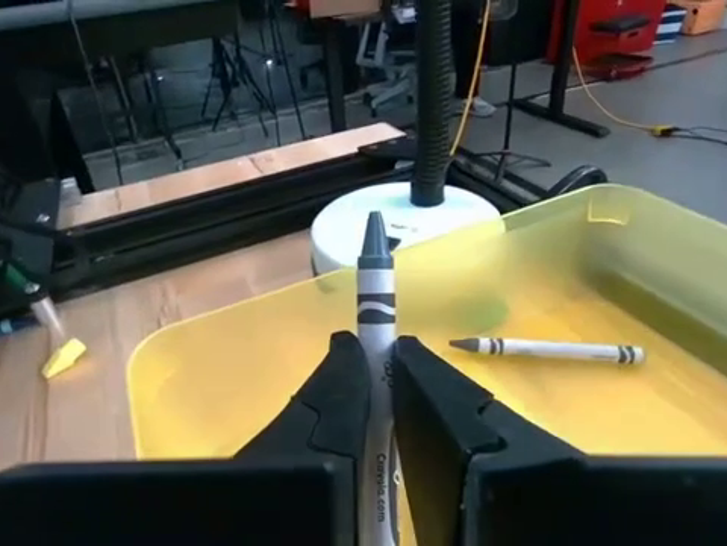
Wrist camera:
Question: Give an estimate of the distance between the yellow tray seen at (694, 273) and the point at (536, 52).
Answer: 3.659 m.

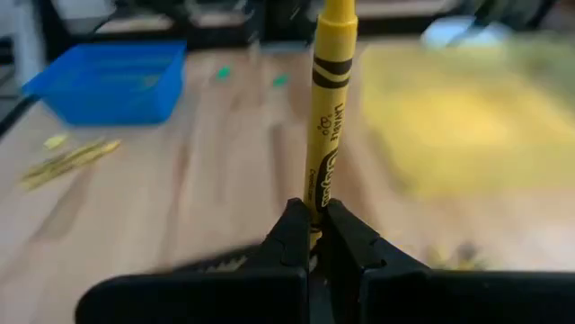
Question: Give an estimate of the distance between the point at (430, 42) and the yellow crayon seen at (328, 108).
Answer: 0.470 m.

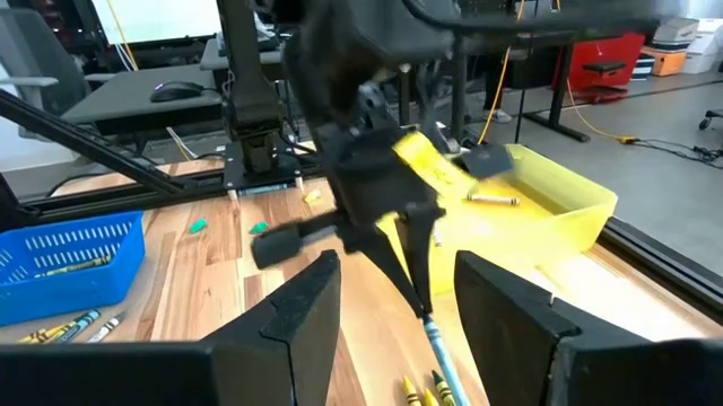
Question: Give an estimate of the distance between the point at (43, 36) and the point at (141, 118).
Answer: 2.104 m.

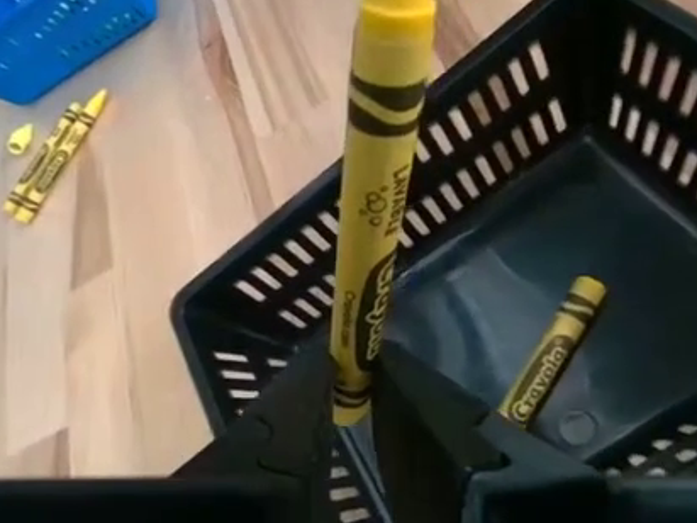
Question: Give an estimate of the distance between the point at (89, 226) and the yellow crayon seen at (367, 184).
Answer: 0.258 m.

